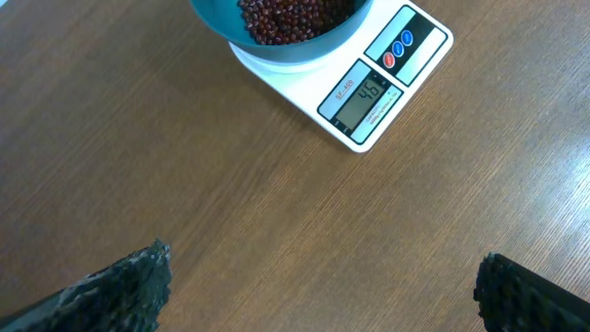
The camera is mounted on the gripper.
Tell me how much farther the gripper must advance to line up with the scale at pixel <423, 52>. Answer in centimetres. ~26.3 cm
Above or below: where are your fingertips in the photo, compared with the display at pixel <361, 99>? Below
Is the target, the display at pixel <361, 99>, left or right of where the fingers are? Right
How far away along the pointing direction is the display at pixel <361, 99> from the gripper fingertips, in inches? ~9.4 in
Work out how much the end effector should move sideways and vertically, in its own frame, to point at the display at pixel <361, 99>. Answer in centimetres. Right by 3.1 cm / down by 2.4 cm
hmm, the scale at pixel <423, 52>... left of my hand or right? Right
